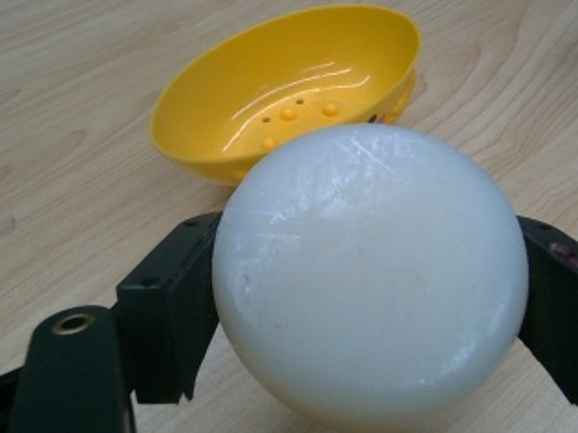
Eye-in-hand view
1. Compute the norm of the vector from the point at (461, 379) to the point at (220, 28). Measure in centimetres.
My estimate is 28.2 cm.
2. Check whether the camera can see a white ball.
yes
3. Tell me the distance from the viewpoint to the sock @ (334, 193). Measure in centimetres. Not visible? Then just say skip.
skip
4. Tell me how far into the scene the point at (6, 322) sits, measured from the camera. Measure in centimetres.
Depth: 18.0 cm.
